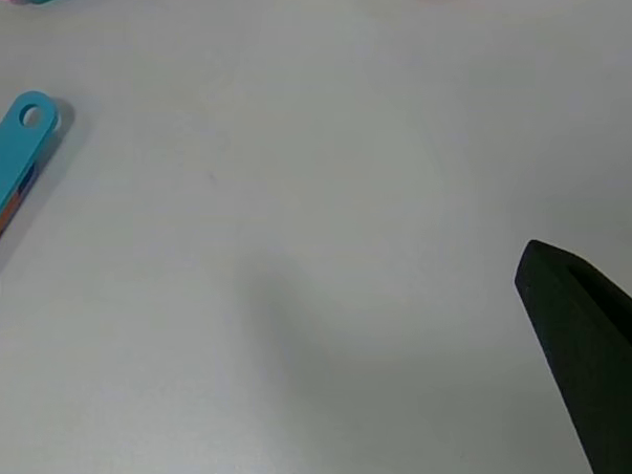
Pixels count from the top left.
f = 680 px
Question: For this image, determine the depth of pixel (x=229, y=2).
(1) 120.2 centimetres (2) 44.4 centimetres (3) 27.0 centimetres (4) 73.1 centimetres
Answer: (3)

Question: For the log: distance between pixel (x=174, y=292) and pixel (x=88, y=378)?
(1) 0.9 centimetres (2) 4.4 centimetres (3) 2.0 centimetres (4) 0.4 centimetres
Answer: (2)

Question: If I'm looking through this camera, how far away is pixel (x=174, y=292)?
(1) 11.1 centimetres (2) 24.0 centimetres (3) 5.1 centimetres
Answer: (2)

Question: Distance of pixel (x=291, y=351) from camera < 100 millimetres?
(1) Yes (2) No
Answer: (2)

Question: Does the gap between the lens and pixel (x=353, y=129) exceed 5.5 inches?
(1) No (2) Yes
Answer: (2)

